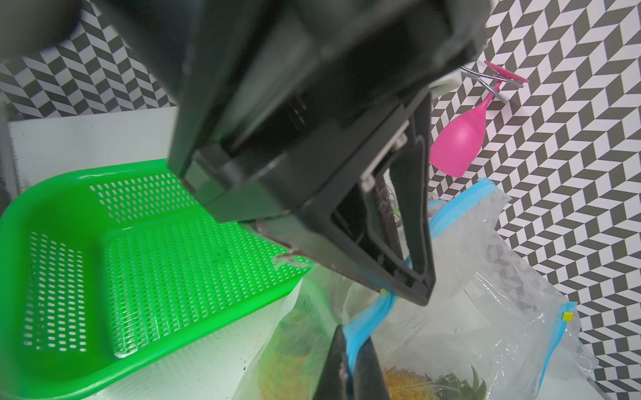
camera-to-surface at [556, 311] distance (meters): 0.34
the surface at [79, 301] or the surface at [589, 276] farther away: surface at [589, 276]
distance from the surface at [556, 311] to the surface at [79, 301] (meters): 0.66
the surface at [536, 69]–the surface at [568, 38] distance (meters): 0.05
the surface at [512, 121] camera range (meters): 0.43
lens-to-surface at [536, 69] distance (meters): 0.39
